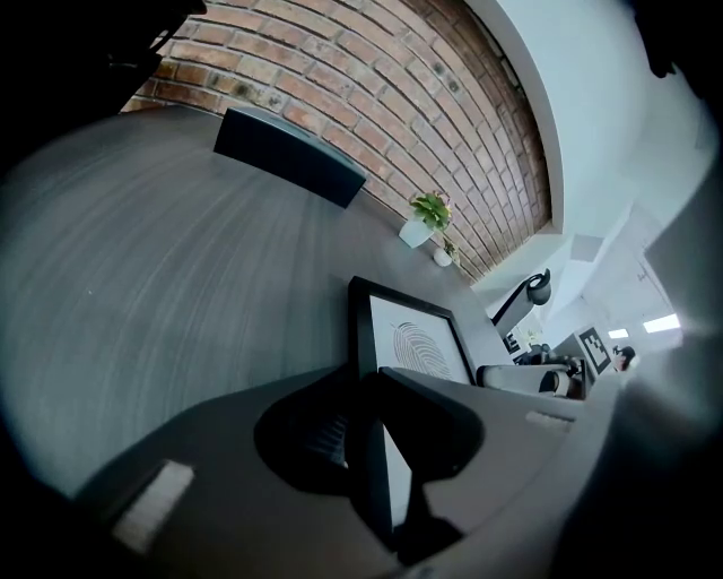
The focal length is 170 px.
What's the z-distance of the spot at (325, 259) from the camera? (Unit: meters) 0.17
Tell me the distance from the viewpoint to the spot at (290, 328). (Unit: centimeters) 10
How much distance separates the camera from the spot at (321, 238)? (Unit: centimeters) 19
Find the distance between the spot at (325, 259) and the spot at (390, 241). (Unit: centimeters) 20
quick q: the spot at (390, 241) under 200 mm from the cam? No
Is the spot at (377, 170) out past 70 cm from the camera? No
